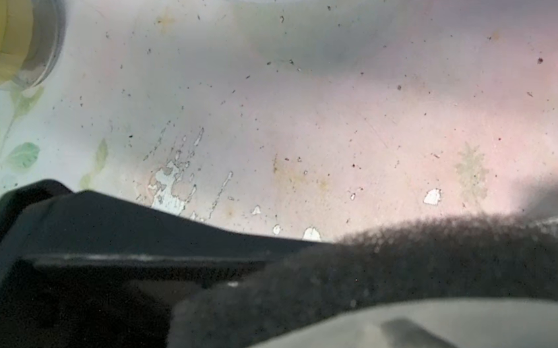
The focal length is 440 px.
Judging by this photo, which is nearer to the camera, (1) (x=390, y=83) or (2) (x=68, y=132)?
(1) (x=390, y=83)

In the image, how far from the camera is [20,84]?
0.540 metres

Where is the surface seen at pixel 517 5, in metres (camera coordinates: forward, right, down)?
(0.244, 0.146, -0.098)

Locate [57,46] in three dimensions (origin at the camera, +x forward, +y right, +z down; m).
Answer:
(0.530, -0.207, -0.121)

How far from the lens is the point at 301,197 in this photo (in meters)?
0.347

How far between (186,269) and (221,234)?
1.1 centimetres

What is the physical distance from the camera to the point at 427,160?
28.3 centimetres

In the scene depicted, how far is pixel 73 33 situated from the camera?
519mm

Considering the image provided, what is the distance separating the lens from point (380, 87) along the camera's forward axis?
0.305m

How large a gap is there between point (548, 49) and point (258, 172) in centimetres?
23.2

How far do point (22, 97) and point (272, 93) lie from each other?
1.058 feet

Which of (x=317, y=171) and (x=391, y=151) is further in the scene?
(x=317, y=171)

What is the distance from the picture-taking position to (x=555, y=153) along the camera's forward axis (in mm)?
231

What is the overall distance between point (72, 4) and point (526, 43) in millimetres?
450

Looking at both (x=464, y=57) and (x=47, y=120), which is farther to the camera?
(x=47, y=120)

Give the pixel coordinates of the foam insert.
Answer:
(402, 271)

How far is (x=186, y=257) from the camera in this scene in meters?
0.117

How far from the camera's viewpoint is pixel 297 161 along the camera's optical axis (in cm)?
35.0
